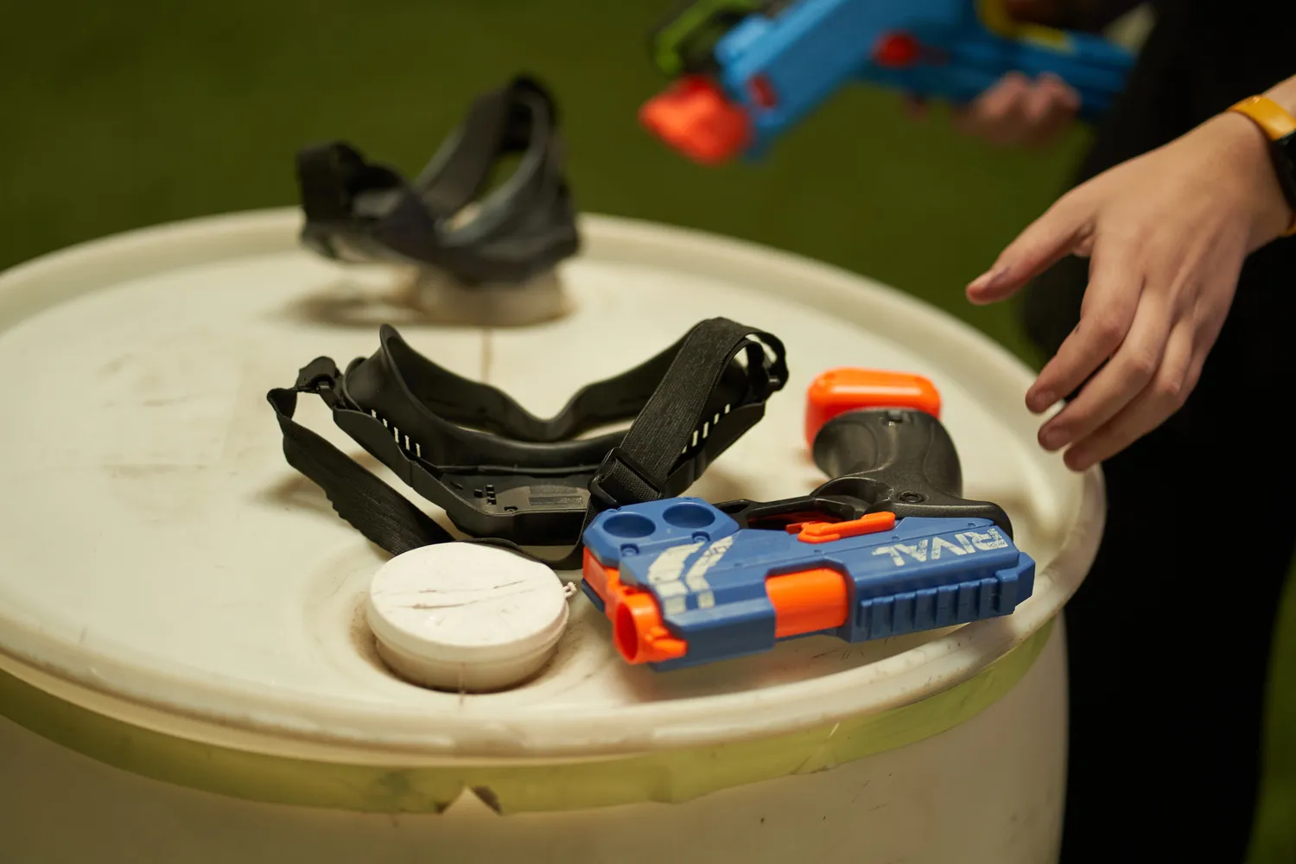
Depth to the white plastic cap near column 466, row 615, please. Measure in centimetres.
Approximately 74.0 centimetres.
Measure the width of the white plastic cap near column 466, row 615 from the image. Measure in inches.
Approximately 3.1 inches.
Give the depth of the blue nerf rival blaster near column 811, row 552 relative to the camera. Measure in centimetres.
Approximately 74.0 centimetres.
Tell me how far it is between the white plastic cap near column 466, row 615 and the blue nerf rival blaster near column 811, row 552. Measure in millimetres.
Approximately 137 millimetres.
